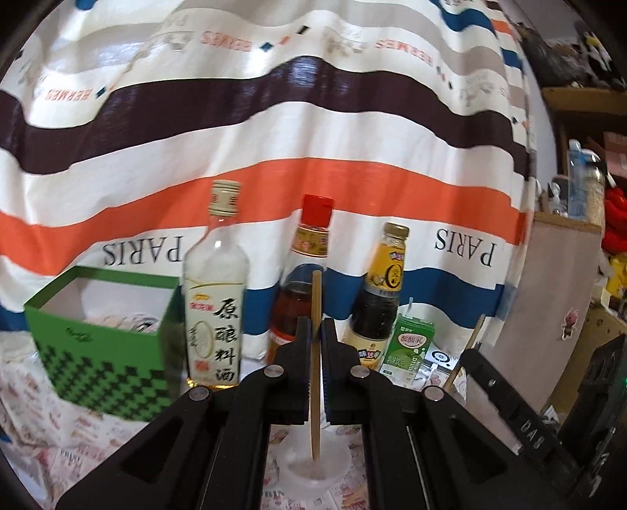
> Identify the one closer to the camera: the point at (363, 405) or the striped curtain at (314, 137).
The point at (363, 405)
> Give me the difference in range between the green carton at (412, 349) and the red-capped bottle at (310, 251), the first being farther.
Approximately 89mm
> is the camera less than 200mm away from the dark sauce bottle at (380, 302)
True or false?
False
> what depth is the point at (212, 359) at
Approximately 241mm
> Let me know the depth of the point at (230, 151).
Approximately 263mm
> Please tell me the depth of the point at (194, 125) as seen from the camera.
Approximately 216mm
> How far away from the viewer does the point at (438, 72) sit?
Approximately 238mm
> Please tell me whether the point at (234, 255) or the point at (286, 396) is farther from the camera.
The point at (234, 255)
